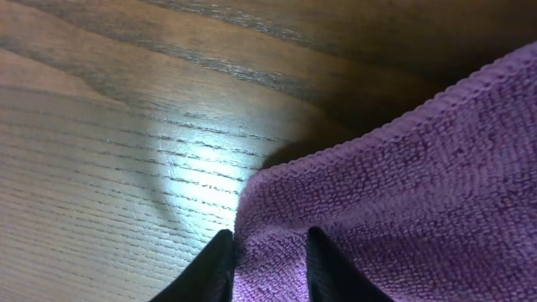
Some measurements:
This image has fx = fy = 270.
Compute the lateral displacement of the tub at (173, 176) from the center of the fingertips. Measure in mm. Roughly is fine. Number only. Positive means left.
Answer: No tub in this image.
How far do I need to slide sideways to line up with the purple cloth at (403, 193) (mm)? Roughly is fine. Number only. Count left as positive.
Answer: -41
